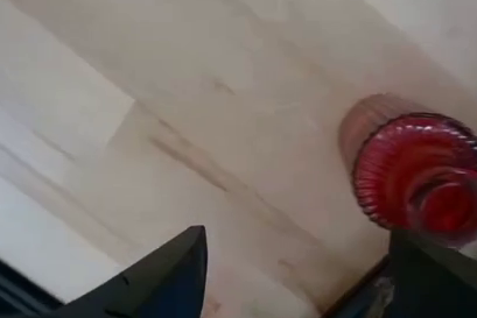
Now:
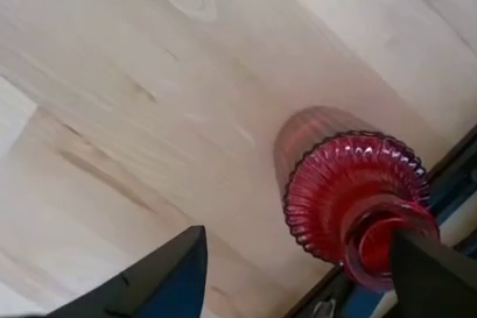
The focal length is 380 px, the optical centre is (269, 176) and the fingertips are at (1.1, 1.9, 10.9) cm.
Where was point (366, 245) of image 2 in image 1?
[428, 207]
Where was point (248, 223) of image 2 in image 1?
[315, 200]
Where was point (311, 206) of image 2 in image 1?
[377, 179]
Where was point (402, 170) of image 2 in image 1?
[460, 146]
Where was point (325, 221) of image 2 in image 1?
[389, 192]
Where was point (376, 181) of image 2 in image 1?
[435, 154]
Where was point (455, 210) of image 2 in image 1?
out of view
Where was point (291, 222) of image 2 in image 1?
[359, 194]
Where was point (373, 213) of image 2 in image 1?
[433, 180]
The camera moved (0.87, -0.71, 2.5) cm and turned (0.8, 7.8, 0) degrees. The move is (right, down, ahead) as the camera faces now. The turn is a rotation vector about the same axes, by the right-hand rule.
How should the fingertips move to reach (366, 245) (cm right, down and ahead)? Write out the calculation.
Same point in image 1: (428, 207)
Lens distortion: small
With the camera's turn undone = (428, 207) rotated by (-0.8, -7.8, 0) degrees = (370, 211)
Disparity in y = 211 - 245 = -34 px
Pixels from centre = 211 - 176 = 35 px
Depth = (focal length * move down - pixels from centre * move ahead) / disparity = (380 * (-0.71) - 35 * 2.5) / (-34) = (-269.8 - 87.5) / (-34) = -357.3 / (-34) = 10.5 cm
Right of the camera = (x - centre x) * depth / focal length = (366 - 269) * 10.5 / 380 = 2.7 cm
Down from the camera = (y - centre y) * depth / focal length = (245 - 176) * 10.5 / 380 = 1.9 cm
From the fingertips = (right, down, depth) - fingertips = (2.7, 1.9, 10.5) - (1.1, 1.9, 10.9) = (1.6, 0.0, -0.4) cm
Would closing now pinch that exact spot? yes
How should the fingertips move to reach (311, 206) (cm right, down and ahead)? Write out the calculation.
Same point in image 1: (377, 179)
Lens distortion: small
With the camera's turn undone = (377, 179) rotated by (-0.8, -7.8, 0) degrees = (323, 184)
Disparity in y = 184 - 206 = -22 px
Pixels from centre = 184 - 176 = 8 px
Depth = (focal length * move down - pixels from centre * move ahead) / disparity = (380 * (-0.71) - 8 * 2.5) / (-22) = (-269.8 - 20) / (-22) = -289.8 / (-22) = 13.2 cm
Right of the camera = (x - centre x) * depth / focal length = (311 - 269) * 13.2 / 380 = 1.5 cm
Down from the camera = (y - centre y) * depth / focal length = (206 - 176) * 13.2 / 380 = 1.0 cm
From the fingertips = (right, down, depth) - fingertips = (1.5, 1.0, 13.2) - (1.1, 1.9, 10.9) = (0.4, -0.9, 2.3) cm
Would closing now pinch that exact spot? no
